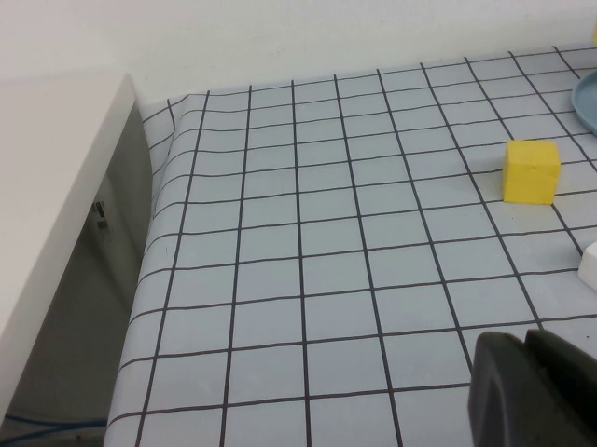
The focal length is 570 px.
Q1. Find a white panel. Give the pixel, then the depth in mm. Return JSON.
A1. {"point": [56, 200], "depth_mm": 489}

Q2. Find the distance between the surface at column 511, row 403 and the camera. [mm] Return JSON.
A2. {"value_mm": 86}

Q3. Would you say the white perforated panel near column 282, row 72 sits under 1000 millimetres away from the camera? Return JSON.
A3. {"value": null}

